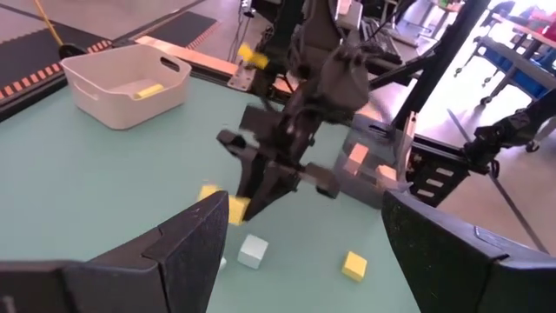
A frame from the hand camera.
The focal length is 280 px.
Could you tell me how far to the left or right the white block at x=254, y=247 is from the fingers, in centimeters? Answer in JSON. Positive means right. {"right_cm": -4.5}
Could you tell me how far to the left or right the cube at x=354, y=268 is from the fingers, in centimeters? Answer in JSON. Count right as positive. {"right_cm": 9.4}
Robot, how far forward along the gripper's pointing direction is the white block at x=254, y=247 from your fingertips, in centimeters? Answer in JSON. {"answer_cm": 21.1}
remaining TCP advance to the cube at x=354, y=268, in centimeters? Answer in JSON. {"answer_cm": 22.7}
